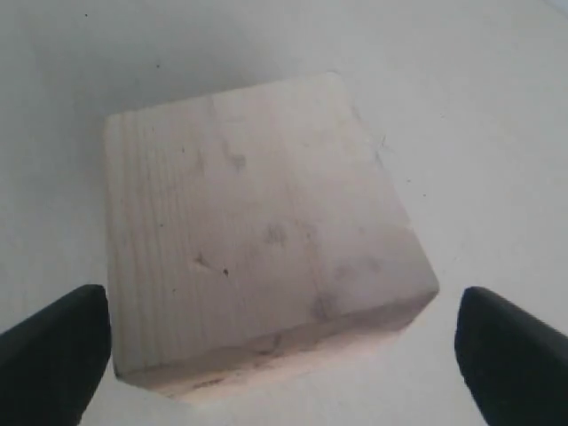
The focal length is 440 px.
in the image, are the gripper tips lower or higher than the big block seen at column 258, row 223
lower
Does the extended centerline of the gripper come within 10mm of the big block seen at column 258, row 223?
no
